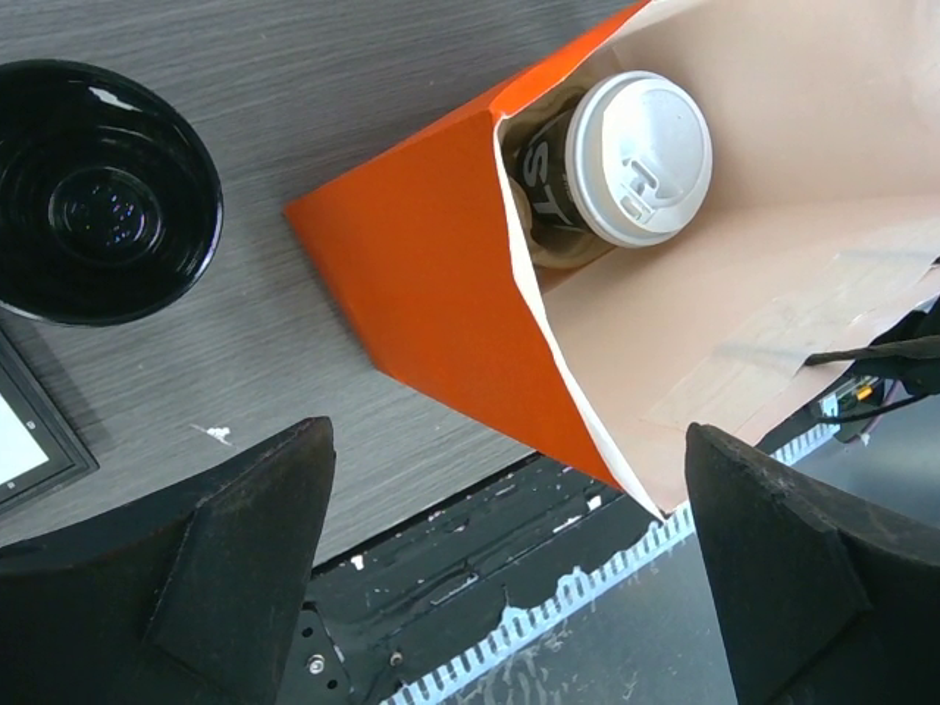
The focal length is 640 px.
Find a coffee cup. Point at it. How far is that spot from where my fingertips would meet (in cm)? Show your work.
Where the fingertips would meet: pixel (507, 433), depth ≈ 14.9 cm
Coffee cup: pixel (616, 162), depth ≈ 31.9 cm
Forward = object depth − fingertip depth = 31.9 − 14.9 = 17.0 cm
Right of the fingertips ≈ 5.2 cm
Down from the fingertips ≈ -11.6 cm
Total distance = √(forward² + right² + down²) = √(17.0² + 5.2² + (-11.6)²) = 21.2 cm
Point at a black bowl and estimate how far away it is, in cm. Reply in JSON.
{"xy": [66, 182], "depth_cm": 28.5}
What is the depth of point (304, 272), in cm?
36.5
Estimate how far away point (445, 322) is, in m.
0.231
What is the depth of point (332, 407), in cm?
38.1
